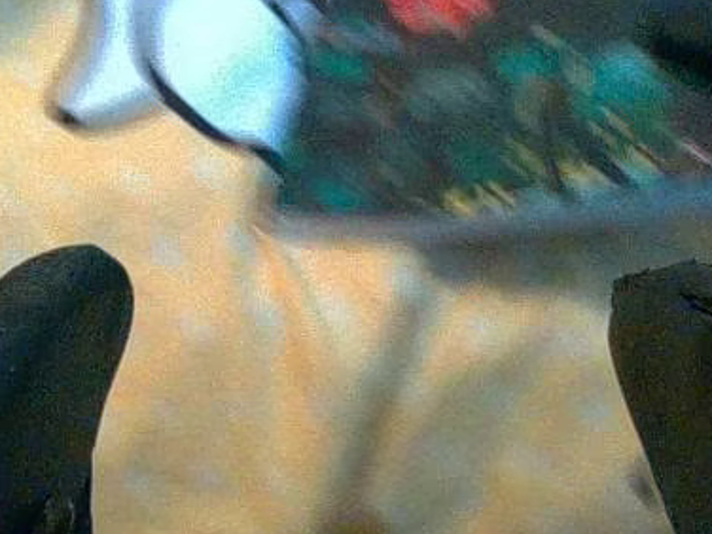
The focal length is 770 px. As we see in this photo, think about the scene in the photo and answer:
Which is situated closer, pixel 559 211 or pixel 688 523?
pixel 688 523

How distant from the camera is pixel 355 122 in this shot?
274 mm

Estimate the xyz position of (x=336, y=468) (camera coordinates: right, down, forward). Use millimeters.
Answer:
(-7, 65, 249)

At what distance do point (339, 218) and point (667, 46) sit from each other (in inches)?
4.45

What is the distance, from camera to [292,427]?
24.9 cm

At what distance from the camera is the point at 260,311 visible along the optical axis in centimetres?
25.0

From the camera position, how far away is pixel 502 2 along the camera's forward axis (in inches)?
11.03

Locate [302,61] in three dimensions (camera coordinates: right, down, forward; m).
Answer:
(-0.021, -0.078, 0.289)

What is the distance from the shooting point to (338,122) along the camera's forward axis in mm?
274

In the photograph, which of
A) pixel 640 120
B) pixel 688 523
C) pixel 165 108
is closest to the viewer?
pixel 688 523

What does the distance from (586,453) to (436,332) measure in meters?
0.07

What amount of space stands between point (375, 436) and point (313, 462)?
0.02 metres

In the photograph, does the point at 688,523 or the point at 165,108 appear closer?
the point at 688,523

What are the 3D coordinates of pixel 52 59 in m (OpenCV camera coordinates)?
(-0.115, -0.078, 0.282)

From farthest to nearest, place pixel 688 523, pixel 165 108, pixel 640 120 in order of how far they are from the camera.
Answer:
pixel 165 108, pixel 640 120, pixel 688 523

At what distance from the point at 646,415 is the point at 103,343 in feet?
0.22

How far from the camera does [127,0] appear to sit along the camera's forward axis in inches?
11.70

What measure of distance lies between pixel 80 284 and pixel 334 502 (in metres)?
0.18

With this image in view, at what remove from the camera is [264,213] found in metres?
0.26

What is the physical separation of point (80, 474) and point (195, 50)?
0.754ft

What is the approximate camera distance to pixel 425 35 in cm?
28.6

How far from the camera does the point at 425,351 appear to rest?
9.89 inches
